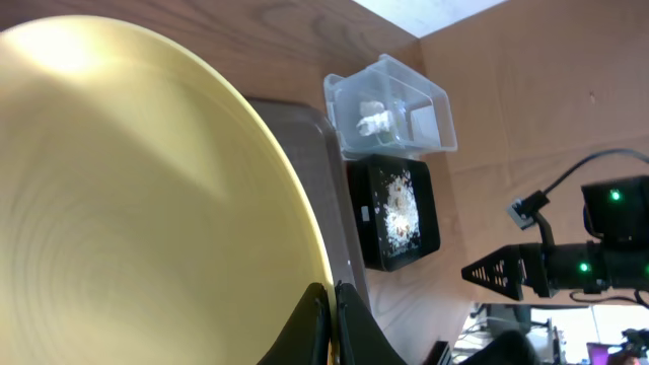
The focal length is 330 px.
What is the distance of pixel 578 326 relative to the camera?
1951 mm

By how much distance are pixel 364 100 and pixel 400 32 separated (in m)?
0.43

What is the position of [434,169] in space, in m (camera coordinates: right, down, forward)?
(0.284, -0.036, 0.873)

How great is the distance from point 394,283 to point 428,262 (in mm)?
176

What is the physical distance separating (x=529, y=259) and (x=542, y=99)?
583 mm

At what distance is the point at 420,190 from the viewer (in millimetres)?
720

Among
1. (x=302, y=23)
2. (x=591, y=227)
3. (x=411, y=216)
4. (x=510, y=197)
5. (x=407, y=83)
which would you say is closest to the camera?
(x=591, y=227)

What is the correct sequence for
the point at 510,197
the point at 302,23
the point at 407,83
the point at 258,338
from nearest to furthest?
the point at 258,338, the point at 302,23, the point at 407,83, the point at 510,197

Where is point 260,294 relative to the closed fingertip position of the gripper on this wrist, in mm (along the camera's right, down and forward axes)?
(-25, 10, 33)

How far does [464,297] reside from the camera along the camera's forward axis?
35.37 inches

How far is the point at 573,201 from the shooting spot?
804mm

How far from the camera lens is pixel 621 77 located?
0.73 metres

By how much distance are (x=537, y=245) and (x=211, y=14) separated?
473mm

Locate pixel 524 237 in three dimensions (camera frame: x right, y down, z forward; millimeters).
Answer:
(521, 144, 864)

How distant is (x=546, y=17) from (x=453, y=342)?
81.4 centimetres

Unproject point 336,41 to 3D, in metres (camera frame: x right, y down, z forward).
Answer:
(0.015, -0.249, 0.575)

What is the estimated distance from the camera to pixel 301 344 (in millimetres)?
61

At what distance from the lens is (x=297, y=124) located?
446 mm

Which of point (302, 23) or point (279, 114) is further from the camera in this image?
point (302, 23)

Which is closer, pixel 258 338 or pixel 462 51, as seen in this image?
pixel 258 338

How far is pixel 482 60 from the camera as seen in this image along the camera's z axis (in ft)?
2.90

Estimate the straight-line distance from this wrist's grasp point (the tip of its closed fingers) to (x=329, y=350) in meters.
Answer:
0.04

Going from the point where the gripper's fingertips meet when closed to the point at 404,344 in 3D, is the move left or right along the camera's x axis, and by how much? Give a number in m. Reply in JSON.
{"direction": "right", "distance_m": 0.137}

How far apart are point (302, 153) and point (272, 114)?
0.228 feet

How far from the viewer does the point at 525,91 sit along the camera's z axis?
0.83 meters

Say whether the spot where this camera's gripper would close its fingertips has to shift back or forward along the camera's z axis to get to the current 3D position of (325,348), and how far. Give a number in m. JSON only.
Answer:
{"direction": "back", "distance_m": 0.036}

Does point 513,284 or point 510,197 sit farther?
point 510,197
